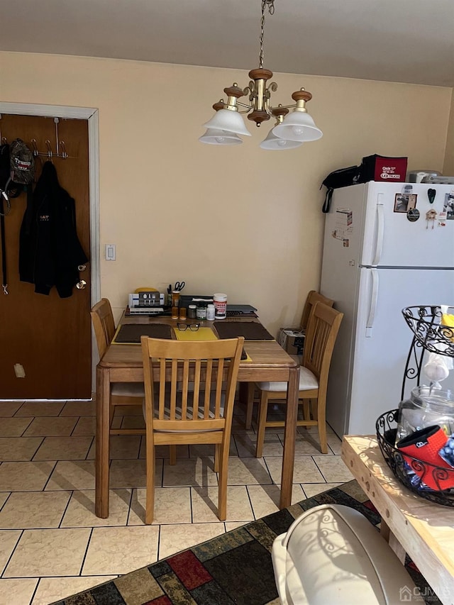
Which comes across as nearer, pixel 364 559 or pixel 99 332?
pixel 364 559

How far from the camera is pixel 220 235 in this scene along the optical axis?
337cm

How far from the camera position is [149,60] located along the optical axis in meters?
3.07

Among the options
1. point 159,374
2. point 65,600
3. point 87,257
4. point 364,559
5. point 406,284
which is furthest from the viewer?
point 87,257

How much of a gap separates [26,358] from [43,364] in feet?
0.43

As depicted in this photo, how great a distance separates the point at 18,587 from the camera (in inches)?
68.4

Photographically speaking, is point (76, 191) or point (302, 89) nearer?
point (302, 89)

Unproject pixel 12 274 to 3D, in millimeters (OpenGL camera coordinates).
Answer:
(-1566, 202, -3258)

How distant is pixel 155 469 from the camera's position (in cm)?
260

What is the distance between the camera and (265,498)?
7.68 feet

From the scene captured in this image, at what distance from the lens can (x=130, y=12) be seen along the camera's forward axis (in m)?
2.34

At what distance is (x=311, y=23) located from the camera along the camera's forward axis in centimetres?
239

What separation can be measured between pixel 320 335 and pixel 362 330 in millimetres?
265

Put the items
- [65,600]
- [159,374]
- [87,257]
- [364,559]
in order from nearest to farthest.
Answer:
[364,559] → [65,600] → [159,374] → [87,257]

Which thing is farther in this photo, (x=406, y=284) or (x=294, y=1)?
(x=406, y=284)

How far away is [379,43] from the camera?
2.62 meters

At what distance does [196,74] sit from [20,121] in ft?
4.15

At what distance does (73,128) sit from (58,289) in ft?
3.76

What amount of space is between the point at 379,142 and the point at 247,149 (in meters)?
1.03

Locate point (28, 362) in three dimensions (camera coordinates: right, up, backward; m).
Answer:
(-1.50, -0.46, -3.38)

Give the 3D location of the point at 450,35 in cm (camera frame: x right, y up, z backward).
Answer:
(123, 148, -246)

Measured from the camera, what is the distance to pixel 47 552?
6.32ft

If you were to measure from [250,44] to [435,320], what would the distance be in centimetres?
206
